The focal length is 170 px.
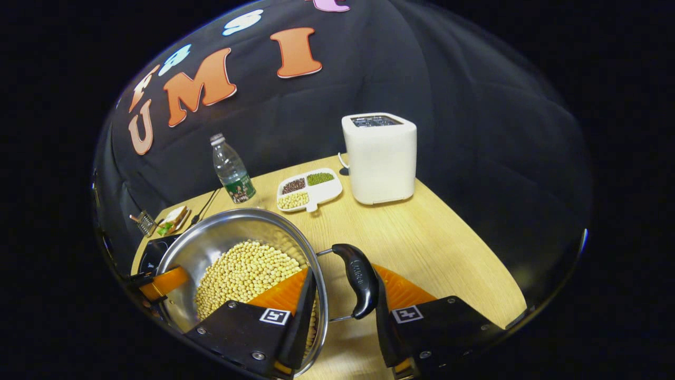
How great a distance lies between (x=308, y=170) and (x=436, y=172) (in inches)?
23.48

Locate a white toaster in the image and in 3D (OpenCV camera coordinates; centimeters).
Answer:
(381,159), at (6.8, -6.3, 25.6)

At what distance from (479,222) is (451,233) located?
1.801ft

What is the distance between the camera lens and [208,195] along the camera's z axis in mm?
541

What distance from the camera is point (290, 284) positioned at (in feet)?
0.339

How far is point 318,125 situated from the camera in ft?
2.017

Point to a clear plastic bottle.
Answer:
(231, 170)

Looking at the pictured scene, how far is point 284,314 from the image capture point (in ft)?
0.202

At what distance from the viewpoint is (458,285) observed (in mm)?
144

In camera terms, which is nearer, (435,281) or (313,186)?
(435,281)

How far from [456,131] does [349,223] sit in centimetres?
62.2

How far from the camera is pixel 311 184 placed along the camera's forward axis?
40.7cm

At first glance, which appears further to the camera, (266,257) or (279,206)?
(279,206)

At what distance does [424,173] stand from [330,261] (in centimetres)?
74.2

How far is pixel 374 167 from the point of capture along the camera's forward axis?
0.871 feet

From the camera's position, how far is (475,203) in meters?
0.543

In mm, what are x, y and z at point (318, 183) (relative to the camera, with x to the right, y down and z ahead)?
(-47, -30, 409)

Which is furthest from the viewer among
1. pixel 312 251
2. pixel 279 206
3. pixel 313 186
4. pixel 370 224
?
pixel 313 186

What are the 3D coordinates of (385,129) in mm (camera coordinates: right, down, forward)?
(73, -112, 232)
